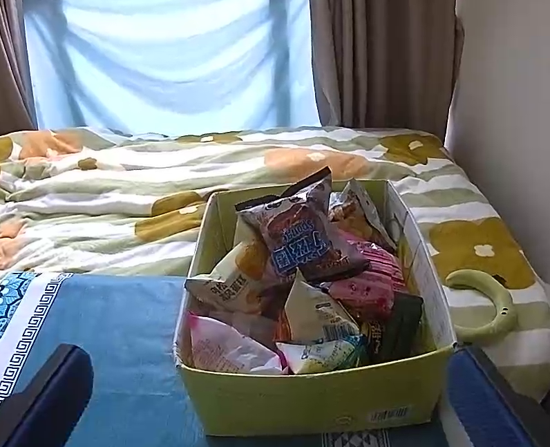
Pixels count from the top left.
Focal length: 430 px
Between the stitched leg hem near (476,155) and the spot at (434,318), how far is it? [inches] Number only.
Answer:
not in the image
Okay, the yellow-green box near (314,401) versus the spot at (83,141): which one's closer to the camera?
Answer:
yellow-green box near (314,401)
